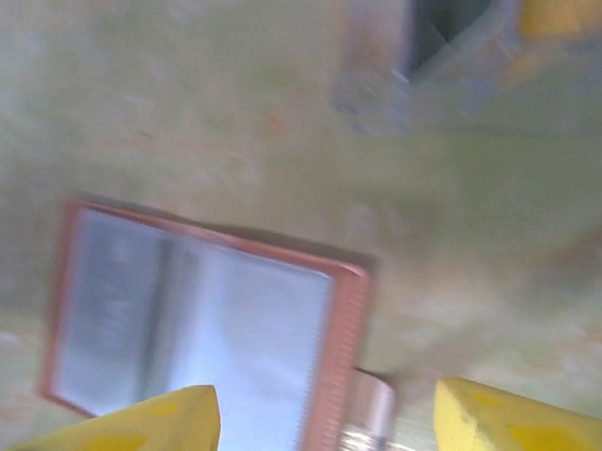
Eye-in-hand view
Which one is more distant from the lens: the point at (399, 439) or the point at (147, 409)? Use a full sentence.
Seen from the camera, of the point at (399, 439) and the point at (147, 409) the further one is the point at (399, 439).
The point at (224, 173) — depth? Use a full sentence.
From the lens, the point at (224, 173) is about 19.1 centimetres away.
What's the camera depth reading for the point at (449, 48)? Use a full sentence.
The point at (449, 48) sits 15.5 centimetres from the camera.
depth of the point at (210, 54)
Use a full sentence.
The depth of the point at (210, 54) is 19.4 centimetres.
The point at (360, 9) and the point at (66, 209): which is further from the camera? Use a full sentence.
Seen from the camera, of the point at (360, 9) and the point at (66, 209) the further one is the point at (66, 209).
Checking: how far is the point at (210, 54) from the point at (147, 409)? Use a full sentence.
The estimated distance from the point at (147, 409) to the point at (210, 54) is 16.0 centimetres.
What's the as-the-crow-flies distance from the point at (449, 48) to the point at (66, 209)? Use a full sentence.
The vector from the point at (449, 48) to the point at (66, 209) has a length of 19.8 centimetres.
